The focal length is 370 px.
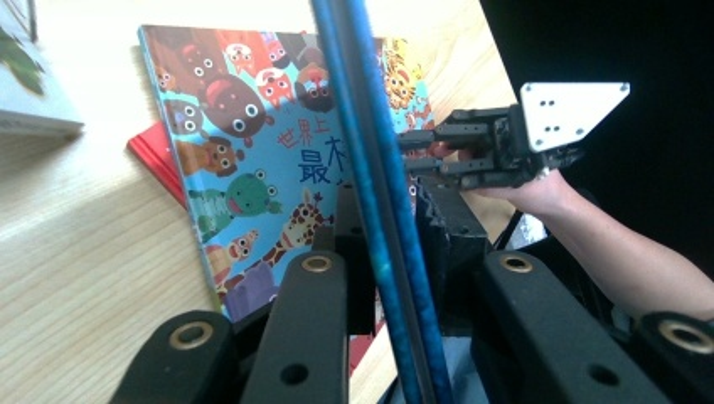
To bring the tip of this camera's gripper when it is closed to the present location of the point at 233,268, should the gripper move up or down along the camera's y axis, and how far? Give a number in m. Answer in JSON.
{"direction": "down", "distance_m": 0.039}

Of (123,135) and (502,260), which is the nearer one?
(502,260)

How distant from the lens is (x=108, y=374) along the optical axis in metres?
0.213

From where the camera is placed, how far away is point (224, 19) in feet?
0.927

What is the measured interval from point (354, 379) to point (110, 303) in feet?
0.655

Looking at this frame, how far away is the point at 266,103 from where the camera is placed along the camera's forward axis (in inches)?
10.82

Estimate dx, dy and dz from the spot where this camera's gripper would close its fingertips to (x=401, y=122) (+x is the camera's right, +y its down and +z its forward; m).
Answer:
(0.036, -0.086, 0.252)

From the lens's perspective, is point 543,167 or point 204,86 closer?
point 204,86

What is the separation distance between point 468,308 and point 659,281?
452 millimetres

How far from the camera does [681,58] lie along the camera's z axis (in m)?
0.472

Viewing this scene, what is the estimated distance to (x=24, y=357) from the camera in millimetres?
192

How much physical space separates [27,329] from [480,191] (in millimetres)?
362

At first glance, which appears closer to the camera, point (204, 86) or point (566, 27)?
point (204, 86)

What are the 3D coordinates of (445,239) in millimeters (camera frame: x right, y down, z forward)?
(20, 8, 80)

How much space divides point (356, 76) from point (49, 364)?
242mm

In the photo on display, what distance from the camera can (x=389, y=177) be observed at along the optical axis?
68 millimetres

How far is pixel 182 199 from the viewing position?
0.242 meters

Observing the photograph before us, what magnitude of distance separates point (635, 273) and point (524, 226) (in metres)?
0.147

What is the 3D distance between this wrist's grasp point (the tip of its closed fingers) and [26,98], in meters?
0.176

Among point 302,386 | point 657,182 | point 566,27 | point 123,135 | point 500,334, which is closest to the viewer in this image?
point 302,386

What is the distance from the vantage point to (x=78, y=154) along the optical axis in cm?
21.6

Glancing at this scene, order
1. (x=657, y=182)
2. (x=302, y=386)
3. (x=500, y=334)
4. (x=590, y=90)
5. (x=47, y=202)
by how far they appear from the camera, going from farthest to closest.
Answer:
(x=657, y=182)
(x=590, y=90)
(x=47, y=202)
(x=500, y=334)
(x=302, y=386)

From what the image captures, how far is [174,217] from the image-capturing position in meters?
0.245

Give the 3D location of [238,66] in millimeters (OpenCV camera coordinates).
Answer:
(-85, -98, 263)

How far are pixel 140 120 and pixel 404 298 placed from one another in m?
0.236

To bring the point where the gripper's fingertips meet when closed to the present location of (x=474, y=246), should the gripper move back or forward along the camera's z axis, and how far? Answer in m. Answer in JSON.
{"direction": "back", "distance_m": 0.034}

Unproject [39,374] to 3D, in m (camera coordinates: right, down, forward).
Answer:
(-0.170, 0.094, 0.195)
